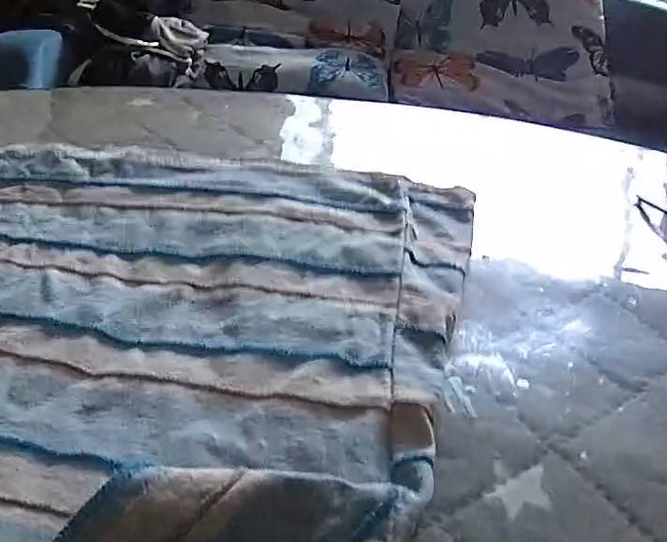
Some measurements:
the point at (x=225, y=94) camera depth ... 54.5 centimeters
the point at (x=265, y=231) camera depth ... 32.6 centimeters
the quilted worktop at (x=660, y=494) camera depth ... 20.3 centimeters
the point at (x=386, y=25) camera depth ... 176.2 centimeters
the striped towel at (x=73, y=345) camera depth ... 24.8 centimeters
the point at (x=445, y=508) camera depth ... 19.3 centimeters
